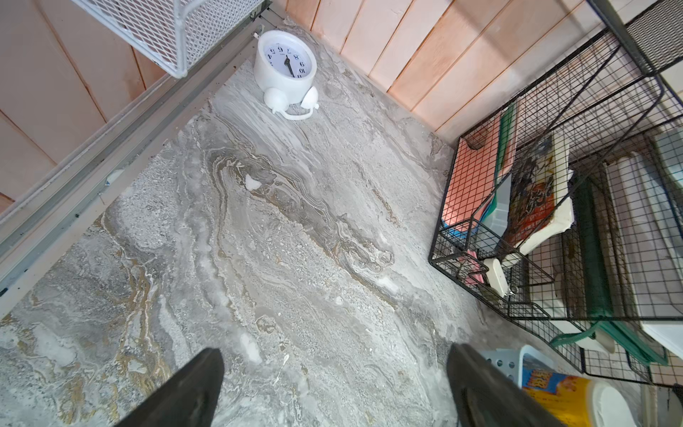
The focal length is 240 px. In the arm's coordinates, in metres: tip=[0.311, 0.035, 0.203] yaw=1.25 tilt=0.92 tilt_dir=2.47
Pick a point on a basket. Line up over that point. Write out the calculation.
Basket: at (563, 205)
Spot straight below the gripper: (262, 333)
Gap right in the picture: about 0.386 m
Gap up in the picture: about 0.152 m
Picture right, in the arm's axes = (cos(yaw), sin(yaw)) = (cos(1.25), sin(1.25)) = (0.315, 0.949)
Picture up, in the arm's axes = (-sin(yaw), cos(yaw)) = (-0.949, 0.315)
Move = gap right * picture right + gap up * picture up = 0.386 * (0.315, 0.949) + 0.152 * (-0.949, 0.315) = (-0.023, 0.414) m
Goal = tip + move = (0.311, 0.035) + (-0.023, 0.414) = (0.288, 0.449) m
Length of the move = sqrt((-0.023)^2 + 0.414^2) = 0.415 m
Lined up before the move (within 0.02 m)? 0.415 >= 0.02, so no
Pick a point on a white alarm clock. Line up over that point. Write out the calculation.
White alarm clock: at (285, 66)
Spot straight below the gripper: (262, 333)
Gap right in the picture: about -0.006 m, after correcting for the viewing angle (in raw pixels, the point is right of the landing spot)
Gap up in the picture: about 0.336 m
Picture right, in the arm's axes = (cos(yaw), sin(yaw)) = (cos(1.25), sin(1.25)) = (0.315, 0.949)
Picture up, in the arm's axes = (-sin(yaw), cos(yaw)) = (-0.949, 0.315)
Move = gap right * picture right + gap up * picture up = -0.006 * (0.315, 0.949) + 0.336 * (-0.949, 0.315) = (-0.321, 0.100) m
Goal = tip + move = (0.311, 0.035) + (-0.321, 0.100) = (-0.010, 0.135) m
Length of the move = sqrt((-0.321)^2 + 0.100^2) = 0.336 m
Lined up before the move (within 0.02 m)? 0.336 >= 0.02, so no
